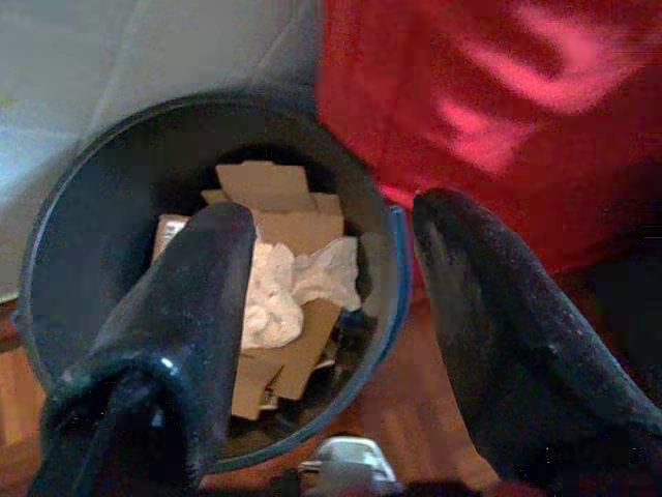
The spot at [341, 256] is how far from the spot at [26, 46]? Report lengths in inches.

Around 11.4 in, point to point.

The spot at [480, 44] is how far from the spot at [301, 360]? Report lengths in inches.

Around 12.4 in, point to point.

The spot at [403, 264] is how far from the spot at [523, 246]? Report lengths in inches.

Around 9.9 in, point to point.

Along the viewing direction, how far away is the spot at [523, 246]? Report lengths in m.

Close to 0.071 m.

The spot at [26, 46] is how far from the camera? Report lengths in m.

0.262 m, roughly.

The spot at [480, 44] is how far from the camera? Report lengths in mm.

I'd say 183 mm.

